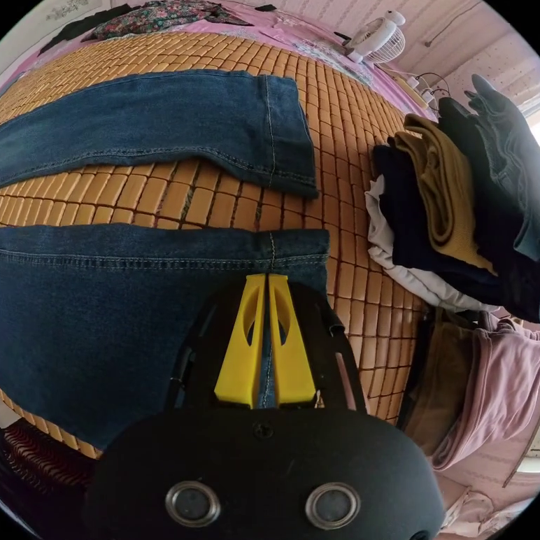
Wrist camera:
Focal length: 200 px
The surface at column 109, row 182 and the surface at column 394, row 354 differ in depth, and the closer of them is the surface at column 109, row 182.
The surface at column 201, row 272 has a depth from the camera of 153 mm.
Looking through the camera, the surface at column 417, row 403 is about 182 mm away.
The range from the camera to the surface at column 166, row 343 is 136 mm.
